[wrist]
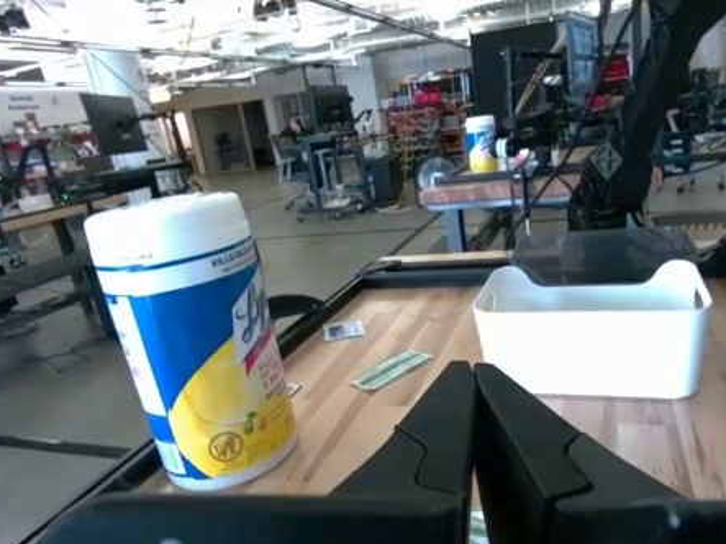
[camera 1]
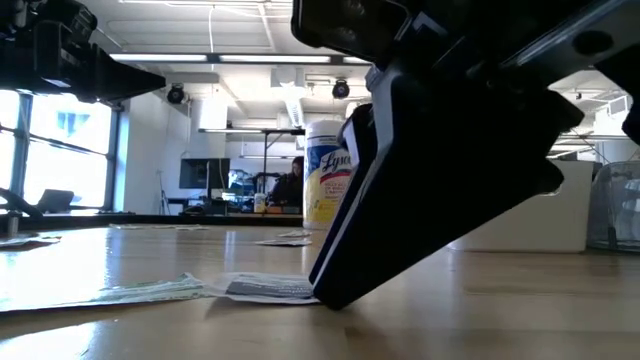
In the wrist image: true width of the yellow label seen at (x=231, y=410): 8.4 centimetres
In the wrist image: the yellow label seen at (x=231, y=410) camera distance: 38.0 centimetres
